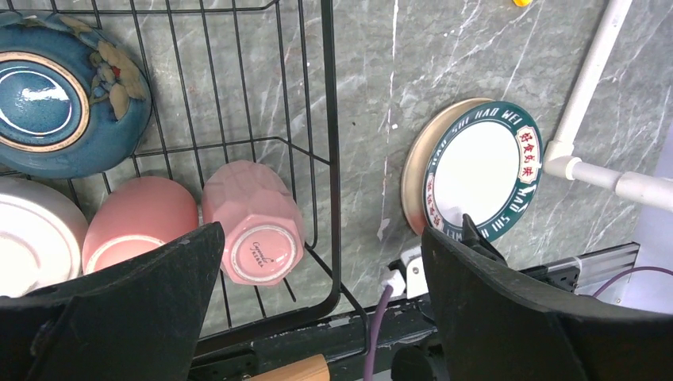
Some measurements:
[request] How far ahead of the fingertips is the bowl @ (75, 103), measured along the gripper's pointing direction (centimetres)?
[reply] ~10.0 centimetres
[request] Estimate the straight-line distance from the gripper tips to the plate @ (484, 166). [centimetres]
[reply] ~39.4 centimetres
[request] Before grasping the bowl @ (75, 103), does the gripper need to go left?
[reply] yes
